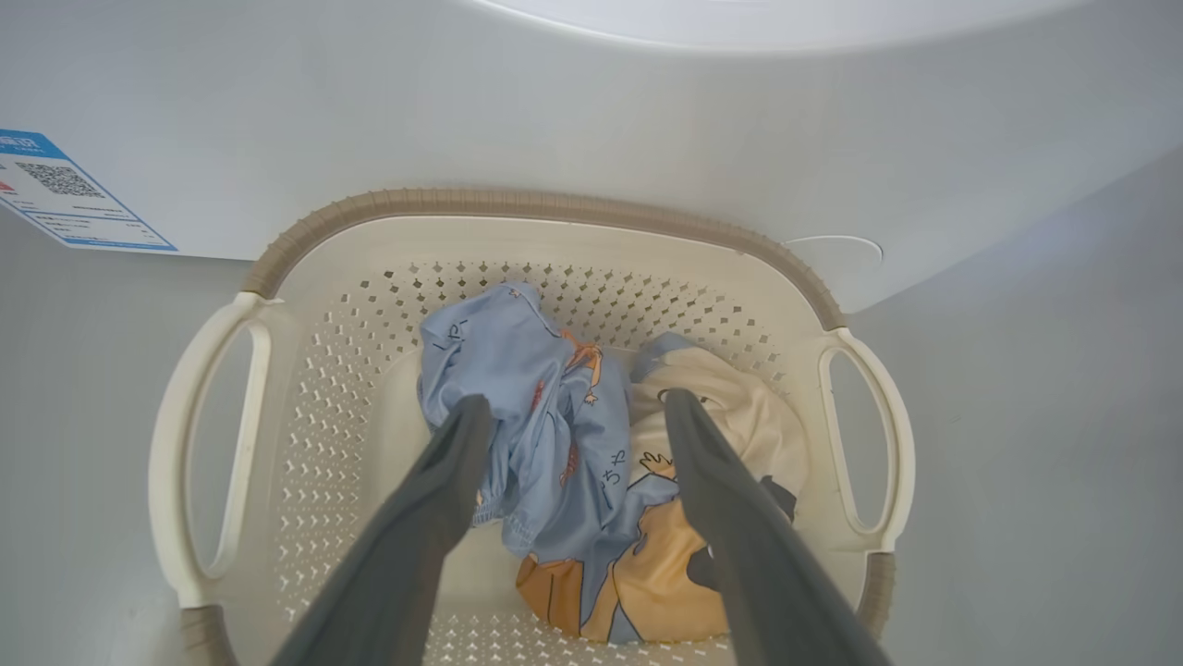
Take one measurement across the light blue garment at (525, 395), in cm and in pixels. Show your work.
Actual size ≈ 14.6 cm
Edges: (480, 296), (592, 542)
Apparent size = √((592 - 480)² + (542 - 296)²) = 270 px
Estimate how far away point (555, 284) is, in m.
0.277
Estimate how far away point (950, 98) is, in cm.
17.3
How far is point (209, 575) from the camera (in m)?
0.145
